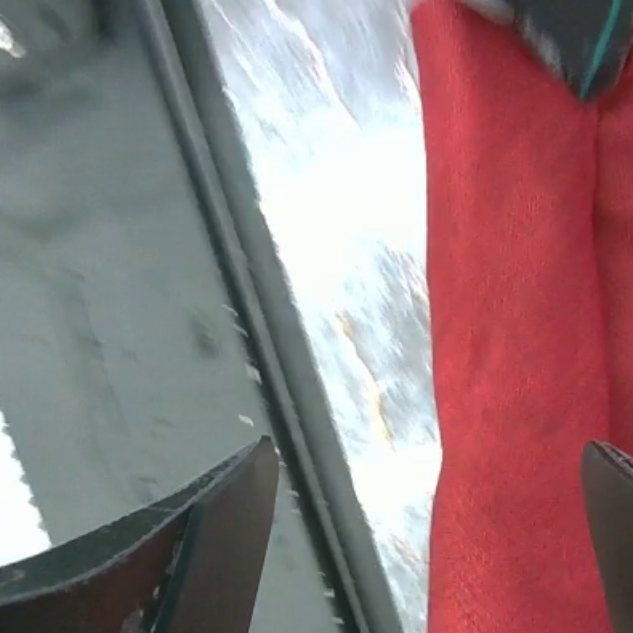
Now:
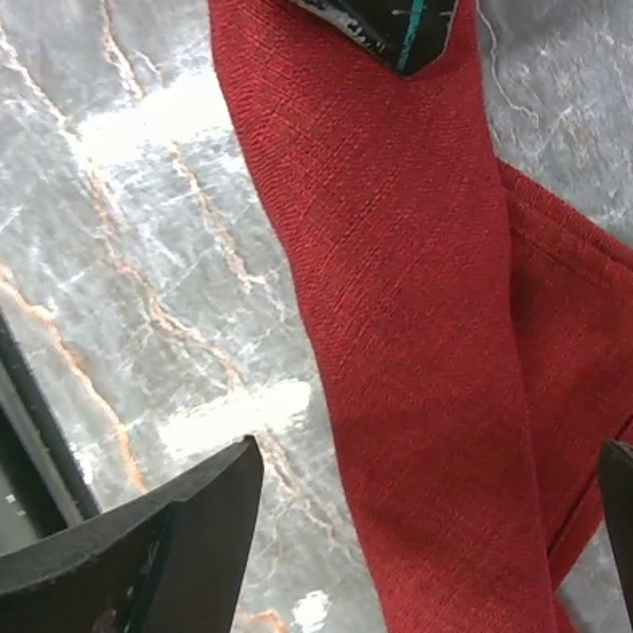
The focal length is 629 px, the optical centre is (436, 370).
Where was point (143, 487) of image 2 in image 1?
[387, 442]
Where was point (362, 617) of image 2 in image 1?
hidden
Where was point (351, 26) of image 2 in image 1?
moved
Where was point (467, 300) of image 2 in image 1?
moved
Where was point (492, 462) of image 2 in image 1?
moved
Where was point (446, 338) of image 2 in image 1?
moved
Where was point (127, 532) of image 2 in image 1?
on the gripper
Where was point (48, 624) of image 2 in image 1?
on the gripper
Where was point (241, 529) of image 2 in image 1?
on the gripper
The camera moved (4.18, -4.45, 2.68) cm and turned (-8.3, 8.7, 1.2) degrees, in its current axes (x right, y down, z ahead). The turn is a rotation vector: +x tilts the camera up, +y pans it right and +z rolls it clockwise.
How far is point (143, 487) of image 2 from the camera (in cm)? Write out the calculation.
Same point in image 1: (387, 442)
Lens distortion: small
Corrected for the turn = (387, 442) rotated by (8.3, -8.7, -1.2) degrees = (290, 353)
Disparity in x = 290 - 143 = 147 px
Pixels from centre = 290 - 436 = -146 px
Depth = (focal length * move right - pixels from centre * move ahead) / disparity = (629 * 4.18 - (-146) * 2.68) / 147 = (2629.22 - (-391.28)) / 147 = 3020.5 / 147 = 20.5 cm
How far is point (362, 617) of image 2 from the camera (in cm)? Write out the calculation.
Same point in image 1: hidden, so can't triangulate
Depth ≈ 21.5 cm
